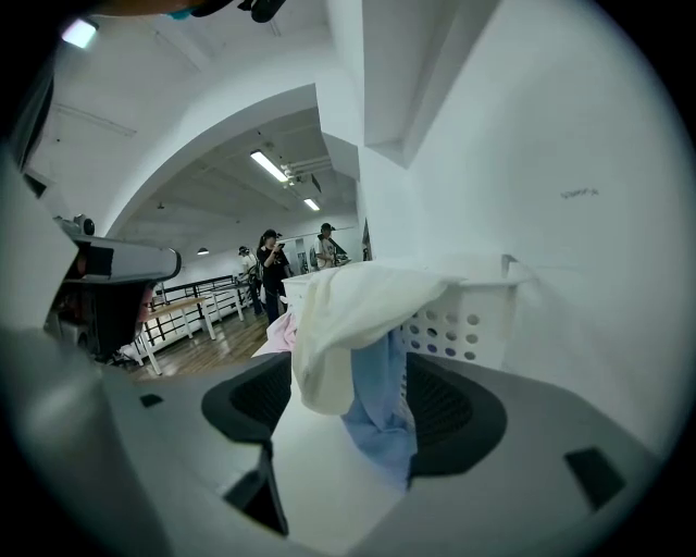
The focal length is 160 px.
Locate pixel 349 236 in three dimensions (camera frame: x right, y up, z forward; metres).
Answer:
(0.070, 1.381, 5.369)

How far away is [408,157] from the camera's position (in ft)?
1.793

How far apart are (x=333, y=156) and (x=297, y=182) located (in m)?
2.888

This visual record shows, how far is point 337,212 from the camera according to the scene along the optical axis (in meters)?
5.147

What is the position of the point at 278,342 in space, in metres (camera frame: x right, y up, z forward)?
(-0.199, -0.186, 0.440)

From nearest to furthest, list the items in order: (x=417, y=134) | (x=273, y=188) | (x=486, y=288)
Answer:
(x=486, y=288)
(x=417, y=134)
(x=273, y=188)

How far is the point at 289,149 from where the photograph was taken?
2502mm

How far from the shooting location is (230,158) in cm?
216.0

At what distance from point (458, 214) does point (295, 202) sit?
222.92 inches

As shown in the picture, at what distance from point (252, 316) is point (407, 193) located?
3902mm

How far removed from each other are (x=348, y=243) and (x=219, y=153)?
419.8 cm

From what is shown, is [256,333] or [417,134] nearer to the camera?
[417,134]

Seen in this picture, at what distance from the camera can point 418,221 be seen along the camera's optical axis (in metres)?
0.609

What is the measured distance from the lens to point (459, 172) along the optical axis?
29.0 cm

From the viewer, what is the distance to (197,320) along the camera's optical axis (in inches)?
105.91

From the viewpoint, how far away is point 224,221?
4.557 meters

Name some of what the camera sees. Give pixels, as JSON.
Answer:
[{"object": "blue cloth", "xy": [381, 408]}]
